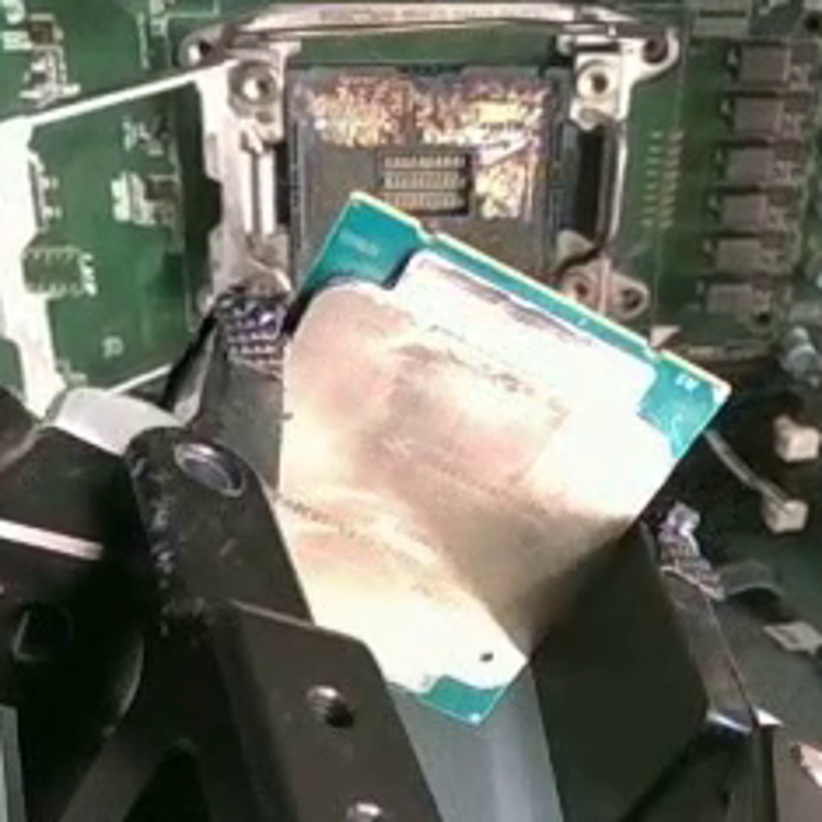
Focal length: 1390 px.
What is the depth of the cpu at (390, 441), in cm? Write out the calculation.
Physical size ≈ 3.7 cm
Edge pixels: (280, 381), (593, 552)
Apparent size = sqrt((593 - 280)^2 + (552 - 381)^2) = 357 px
Depth = focal length * physical size / apparent size = 1390 * 3.7 / 357 = 14.4 cm
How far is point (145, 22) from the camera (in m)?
0.284
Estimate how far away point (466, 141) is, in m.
0.293
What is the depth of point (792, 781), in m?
0.116
